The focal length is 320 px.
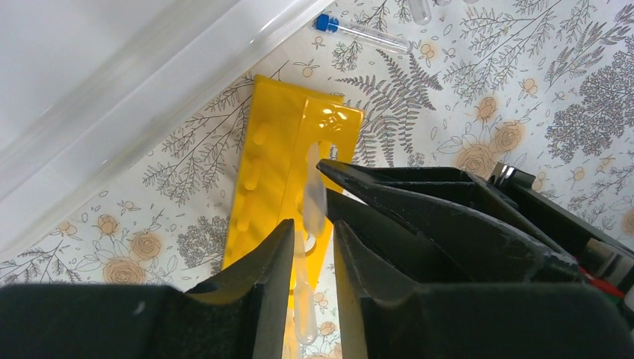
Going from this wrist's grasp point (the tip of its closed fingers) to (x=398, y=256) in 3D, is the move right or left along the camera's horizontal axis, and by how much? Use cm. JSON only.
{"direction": "right", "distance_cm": 3.7}

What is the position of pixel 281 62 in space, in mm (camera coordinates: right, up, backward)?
(-32, 103, -273)

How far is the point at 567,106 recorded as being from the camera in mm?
313

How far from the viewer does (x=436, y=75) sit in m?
0.290

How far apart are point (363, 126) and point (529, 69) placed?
165 mm

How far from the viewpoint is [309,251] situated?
0.232 m

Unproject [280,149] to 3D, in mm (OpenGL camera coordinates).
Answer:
(-33, 29, -278)

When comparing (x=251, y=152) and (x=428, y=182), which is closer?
(x=428, y=182)

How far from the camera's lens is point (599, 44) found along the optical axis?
29.8 centimetres

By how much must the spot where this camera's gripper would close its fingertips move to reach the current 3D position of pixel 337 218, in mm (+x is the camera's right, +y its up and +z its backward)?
(12, 1, -17)

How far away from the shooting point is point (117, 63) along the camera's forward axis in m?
0.123

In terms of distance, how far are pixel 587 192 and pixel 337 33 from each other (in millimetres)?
317

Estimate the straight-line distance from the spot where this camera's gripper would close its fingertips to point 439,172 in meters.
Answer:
0.077

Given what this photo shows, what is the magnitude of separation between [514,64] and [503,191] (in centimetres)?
19.8

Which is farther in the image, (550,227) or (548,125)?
(548,125)

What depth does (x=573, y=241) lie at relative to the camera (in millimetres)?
117

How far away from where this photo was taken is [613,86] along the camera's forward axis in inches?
12.28

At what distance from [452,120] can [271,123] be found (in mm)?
171

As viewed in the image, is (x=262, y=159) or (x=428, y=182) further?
(x=262, y=159)

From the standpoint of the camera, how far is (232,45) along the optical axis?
0.125m

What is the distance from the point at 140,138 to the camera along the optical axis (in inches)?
5.27

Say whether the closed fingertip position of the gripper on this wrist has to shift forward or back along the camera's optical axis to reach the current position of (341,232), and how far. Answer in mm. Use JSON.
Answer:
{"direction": "back", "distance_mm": 28}

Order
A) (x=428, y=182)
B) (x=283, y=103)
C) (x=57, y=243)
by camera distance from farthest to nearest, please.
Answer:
1. (x=57, y=243)
2. (x=283, y=103)
3. (x=428, y=182)

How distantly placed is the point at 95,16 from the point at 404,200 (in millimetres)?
138

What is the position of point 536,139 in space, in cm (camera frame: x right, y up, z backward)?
(21.9, 4.4, -32.0)

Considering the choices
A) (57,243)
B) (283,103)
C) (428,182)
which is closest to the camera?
(428,182)

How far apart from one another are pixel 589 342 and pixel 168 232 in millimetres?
329
